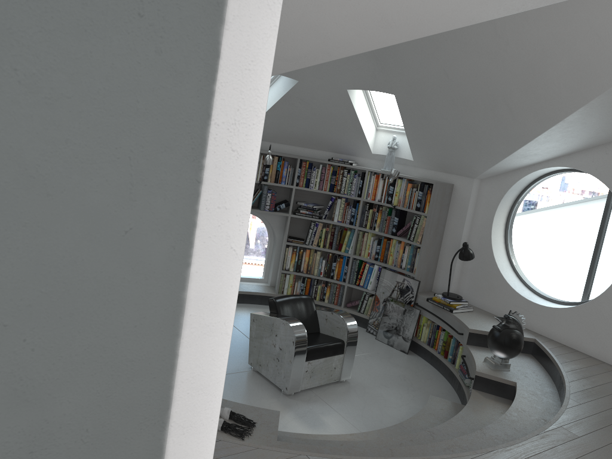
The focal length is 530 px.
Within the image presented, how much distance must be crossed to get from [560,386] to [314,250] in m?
3.44

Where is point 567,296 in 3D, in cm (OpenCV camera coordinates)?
(1113, 351, 2255)

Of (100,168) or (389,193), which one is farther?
(389,193)

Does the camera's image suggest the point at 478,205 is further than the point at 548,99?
Yes

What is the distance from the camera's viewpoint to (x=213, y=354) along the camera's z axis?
154cm

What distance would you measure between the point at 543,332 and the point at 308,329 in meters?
2.48

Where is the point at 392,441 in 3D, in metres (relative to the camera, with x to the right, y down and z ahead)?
(0.61, 1.60, 3.71)

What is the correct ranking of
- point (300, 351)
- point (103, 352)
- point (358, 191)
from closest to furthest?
point (103, 352)
point (300, 351)
point (358, 191)

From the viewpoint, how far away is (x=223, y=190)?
145 centimetres

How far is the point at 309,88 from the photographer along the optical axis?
19.8 feet

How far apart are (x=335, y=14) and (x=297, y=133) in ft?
14.4

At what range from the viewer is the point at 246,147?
57.4 inches

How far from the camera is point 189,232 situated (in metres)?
1.41

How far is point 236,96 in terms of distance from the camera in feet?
4.62

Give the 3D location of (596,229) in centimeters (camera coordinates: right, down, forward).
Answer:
(1264, 70, 2303)

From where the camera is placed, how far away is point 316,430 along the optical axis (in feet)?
14.2

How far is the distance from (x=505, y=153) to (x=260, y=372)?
3248 mm

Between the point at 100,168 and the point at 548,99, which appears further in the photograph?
the point at 548,99

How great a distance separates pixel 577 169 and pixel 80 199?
208 inches

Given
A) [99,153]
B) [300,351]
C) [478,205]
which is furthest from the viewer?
[478,205]

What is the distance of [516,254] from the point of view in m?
24.9

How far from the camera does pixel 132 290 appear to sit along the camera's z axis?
1.36 m

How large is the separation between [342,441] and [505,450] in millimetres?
1056
